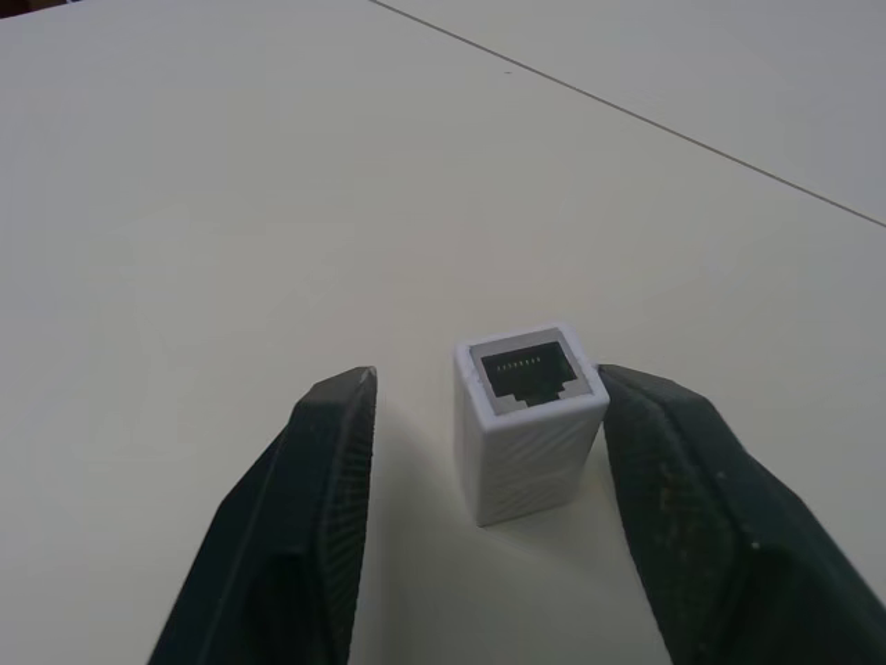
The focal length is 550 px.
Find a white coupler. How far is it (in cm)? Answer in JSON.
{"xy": [529, 417], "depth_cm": 7.9}
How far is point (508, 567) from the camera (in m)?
0.095
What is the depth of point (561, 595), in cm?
9.2
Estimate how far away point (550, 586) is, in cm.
9.3
